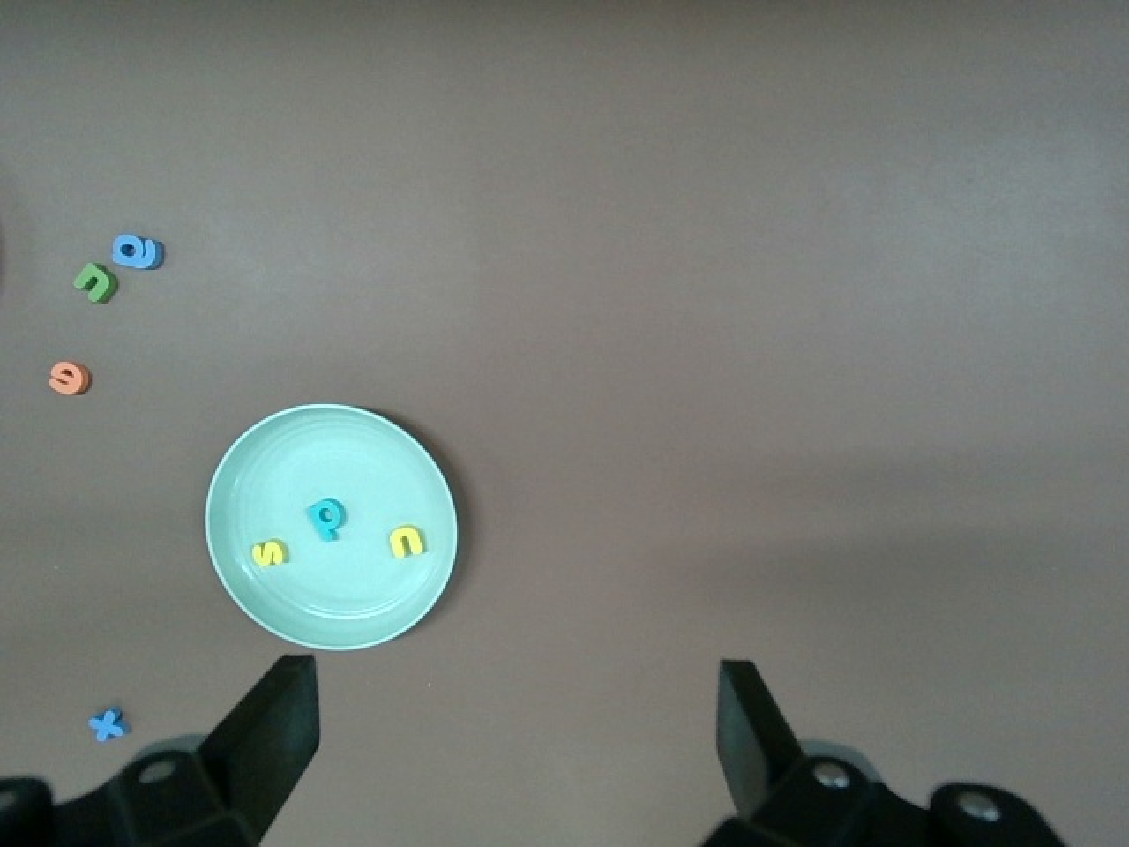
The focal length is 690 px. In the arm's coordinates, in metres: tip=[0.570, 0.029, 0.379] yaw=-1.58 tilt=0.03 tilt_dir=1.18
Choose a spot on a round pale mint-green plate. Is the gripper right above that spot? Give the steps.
Round pale mint-green plate: pixel (343, 592)
Where the gripper would land: (566, 451)
Gap right in the picture ≈ -0.187 m
Gap up in the picture ≈ -0.115 m
Picture right, in the arm's axes = (cos(yaw), sin(yaw)) = (cos(-1.58), sin(-1.58)) = (-0.009, -1.000)
Picture up, in the arm's axes = (-sin(yaw), cos(yaw)) = (1.000, -0.009)
Move = gap right · picture right + gap up · picture up = -0.187 · (-0.009, -1.000) + (-0.115) · (1.000, -0.009) = (-0.113, 0.188) m
Goal = tip + move = (0.570, 0.029) + (-0.113, 0.188) = (0.457, 0.217) m
Length of the move = √((-0.113)² + 0.188²) = 0.219 m
Lined up (within 0.02 m)? 0.219 ≥ 0.02, so no
